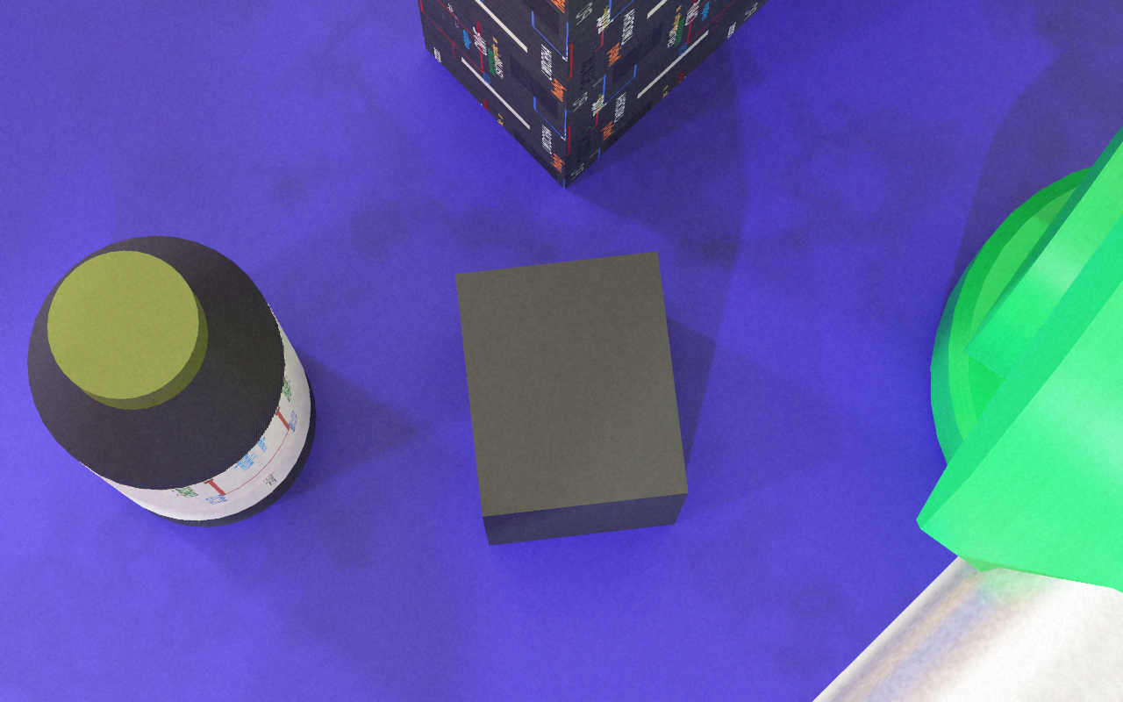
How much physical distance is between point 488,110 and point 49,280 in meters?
0.118

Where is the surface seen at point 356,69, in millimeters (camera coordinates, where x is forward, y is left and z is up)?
(607, 52, 72)

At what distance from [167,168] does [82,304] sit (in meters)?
0.133

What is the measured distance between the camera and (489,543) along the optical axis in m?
0.580

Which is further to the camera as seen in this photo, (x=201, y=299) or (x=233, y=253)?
(x=233, y=253)

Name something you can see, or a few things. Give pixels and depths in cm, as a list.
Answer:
- bottle (172, 381): 47.2 cm

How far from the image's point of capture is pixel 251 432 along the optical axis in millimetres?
506

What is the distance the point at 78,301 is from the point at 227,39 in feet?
0.498

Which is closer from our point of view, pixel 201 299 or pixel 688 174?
pixel 201 299

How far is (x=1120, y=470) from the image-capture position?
234 millimetres

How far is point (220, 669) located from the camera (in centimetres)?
57.9

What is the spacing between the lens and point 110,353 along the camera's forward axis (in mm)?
472

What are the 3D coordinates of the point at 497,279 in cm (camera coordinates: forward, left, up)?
(53.6, 1.4, 1.6)

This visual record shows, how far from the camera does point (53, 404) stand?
499mm

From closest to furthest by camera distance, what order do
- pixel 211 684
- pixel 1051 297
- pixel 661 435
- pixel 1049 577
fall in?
pixel 1049 577 < pixel 1051 297 < pixel 661 435 < pixel 211 684

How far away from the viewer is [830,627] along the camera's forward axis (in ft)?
1.908

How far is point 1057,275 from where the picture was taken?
1.552ft

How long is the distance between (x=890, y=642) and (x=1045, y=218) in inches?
12.46
